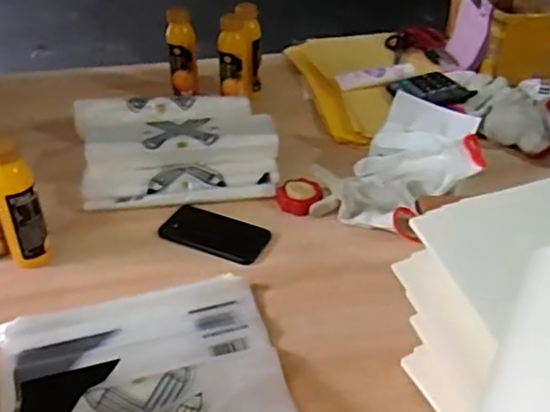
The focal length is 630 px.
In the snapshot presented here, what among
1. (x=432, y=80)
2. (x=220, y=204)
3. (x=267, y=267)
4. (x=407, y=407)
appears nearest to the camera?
(x=407, y=407)

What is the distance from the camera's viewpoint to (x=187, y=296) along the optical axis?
76.4 centimetres

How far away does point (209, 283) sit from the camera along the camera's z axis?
30.98 inches

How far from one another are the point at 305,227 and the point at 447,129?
0.261m

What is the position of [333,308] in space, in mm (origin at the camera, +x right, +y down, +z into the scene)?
(71, 124, 768)

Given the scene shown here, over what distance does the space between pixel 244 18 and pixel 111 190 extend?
392 mm

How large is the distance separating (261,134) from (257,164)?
5.7 cm

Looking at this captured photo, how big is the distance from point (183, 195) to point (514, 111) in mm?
545

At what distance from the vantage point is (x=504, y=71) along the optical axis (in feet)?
3.850

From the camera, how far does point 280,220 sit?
2.938 ft

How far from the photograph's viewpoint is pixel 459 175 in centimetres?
89.5

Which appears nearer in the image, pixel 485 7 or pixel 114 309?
pixel 114 309

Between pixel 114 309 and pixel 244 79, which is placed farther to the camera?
pixel 244 79

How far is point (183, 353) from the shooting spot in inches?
27.24

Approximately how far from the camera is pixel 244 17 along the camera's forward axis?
1.088m

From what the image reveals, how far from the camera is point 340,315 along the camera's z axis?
0.760 meters

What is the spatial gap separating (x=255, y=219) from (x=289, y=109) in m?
0.332

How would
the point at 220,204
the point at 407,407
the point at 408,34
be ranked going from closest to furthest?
the point at 407,407 → the point at 220,204 → the point at 408,34

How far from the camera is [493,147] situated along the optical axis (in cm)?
105.8

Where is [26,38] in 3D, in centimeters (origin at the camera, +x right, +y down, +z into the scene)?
(-104.5, -70.4, 267.3)

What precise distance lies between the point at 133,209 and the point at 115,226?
0.038 metres

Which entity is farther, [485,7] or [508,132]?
[485,7]

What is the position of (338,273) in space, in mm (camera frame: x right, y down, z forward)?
(81, 87, 810)
